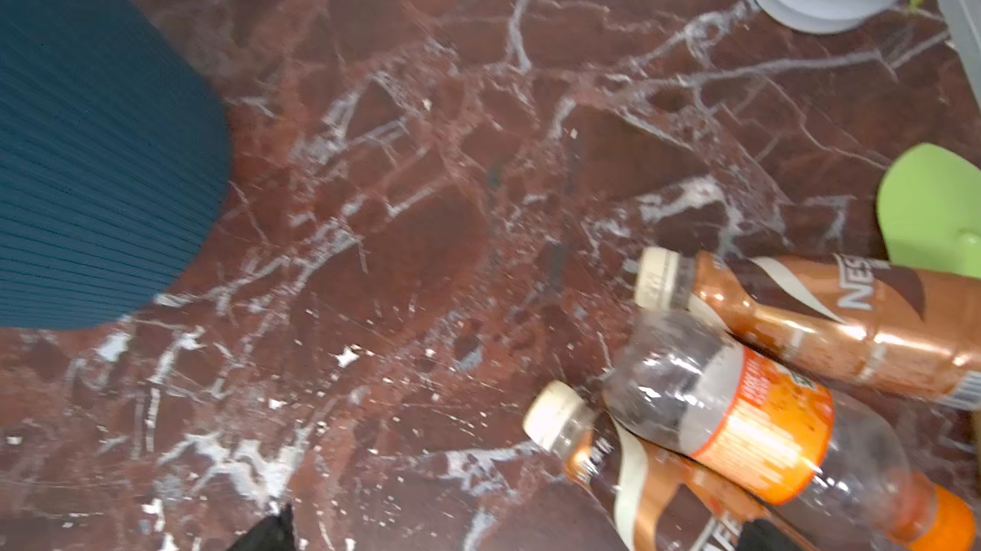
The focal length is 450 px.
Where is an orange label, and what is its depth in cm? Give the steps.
Position in the image: (765, 448)
Edges: (743, 486), (798, 374)
Apparent size = √((798 - 743)² + (486 - 374)²) = 125 px
Physical size ≈ 5.3 cm
Depth = focal length × physical size / apparent size = 450 × 5.3 / 125 = 19.1 cm
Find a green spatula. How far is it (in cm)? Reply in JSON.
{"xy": [949, 218], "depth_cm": 25.7}
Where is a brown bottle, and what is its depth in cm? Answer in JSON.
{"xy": [931, 336], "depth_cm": 19.7}
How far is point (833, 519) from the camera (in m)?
0.197
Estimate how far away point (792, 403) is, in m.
0.198
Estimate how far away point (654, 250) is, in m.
0.247
